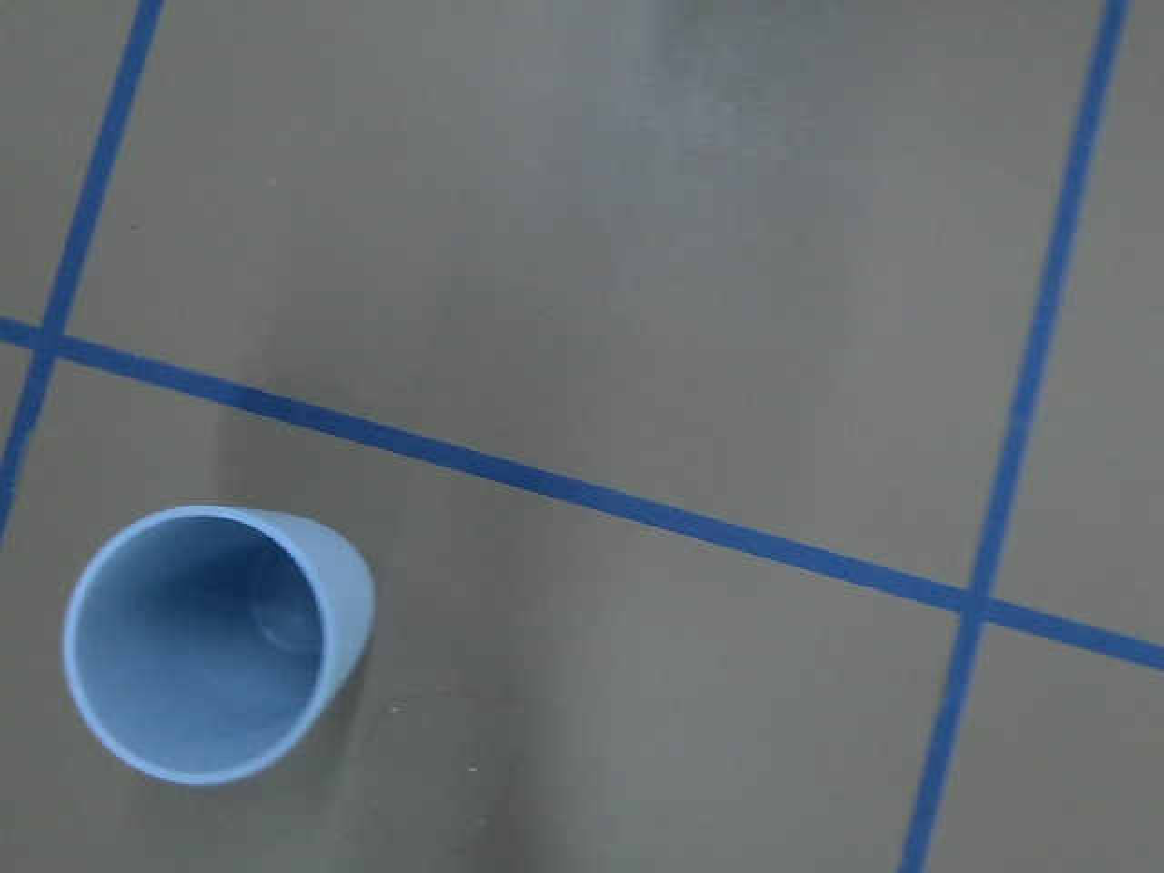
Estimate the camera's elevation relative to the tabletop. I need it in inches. 13.6
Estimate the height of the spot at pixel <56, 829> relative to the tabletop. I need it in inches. 0.0
